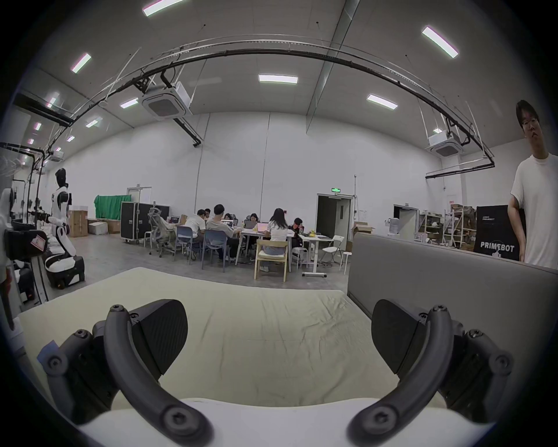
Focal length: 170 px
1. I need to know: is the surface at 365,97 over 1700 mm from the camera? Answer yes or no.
yes
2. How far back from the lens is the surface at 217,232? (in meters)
2.981 m
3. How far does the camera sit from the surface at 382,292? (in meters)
0.760 m
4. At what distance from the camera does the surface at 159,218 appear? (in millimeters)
3225 mm
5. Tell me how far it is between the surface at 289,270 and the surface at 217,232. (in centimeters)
168.3 cm
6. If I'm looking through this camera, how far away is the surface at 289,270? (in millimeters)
3469 mm
